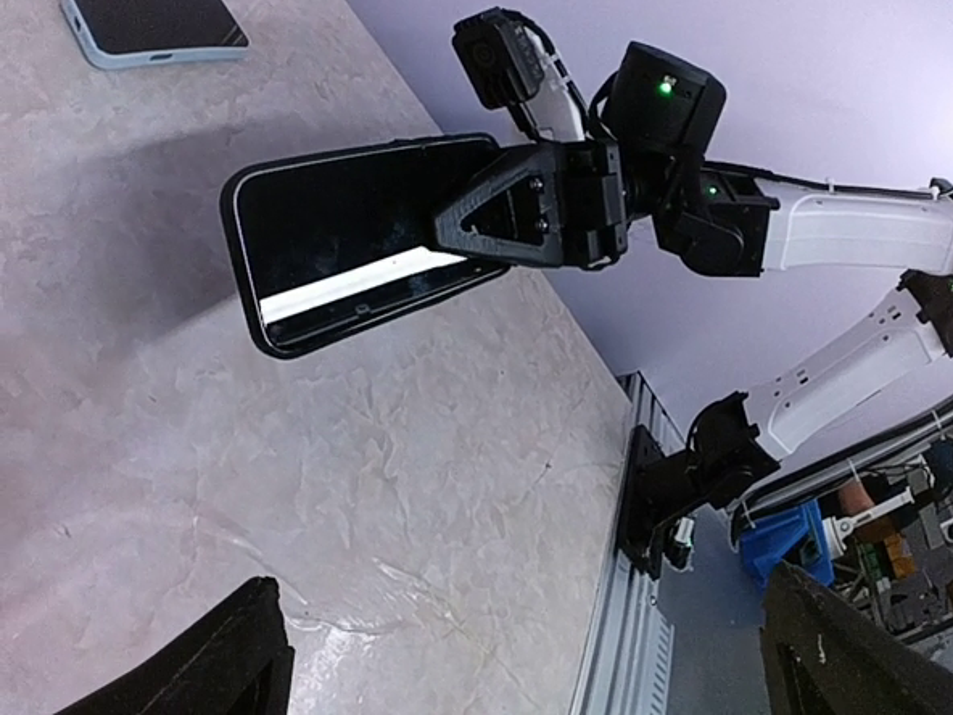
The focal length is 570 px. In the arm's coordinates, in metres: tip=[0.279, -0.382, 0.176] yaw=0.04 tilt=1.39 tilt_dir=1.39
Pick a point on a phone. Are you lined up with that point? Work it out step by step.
Phone: at (327, 231)
Where the gripper would land if lowered straight down: (186, 671)
Offset right in the picture ≈ -0.037 m (as if seen from straight overhead; perspective puts the point's pixel right of the landing spot)
Offset up in the picture ≈ 0.152 m
Picture right, in the arm's axes = (cos(yaw), sin(yaw)) = (cos(0.04), sin(0.04)) = (0.999, 0.040)
Picture up, in the arm's axes = (-sin(yaw), cos(yaw)) = (-0.040, 0.999)
Move = offset right · picture right + offset up · picture up = -0.037 · (0.999, 0.040) + 0.152 · (-0.040, 0.999) = (-0.043, 0.150) m
New position = tip + move = (0.279, -0.382) + (-0.043, 0.150) = (0.236, -0.232) m
Distance to move = √((-0.043)² + 0.150²) = 0.156 m
Lined up (within 0.02 m)? 0.156 ≥ 0.02, so no
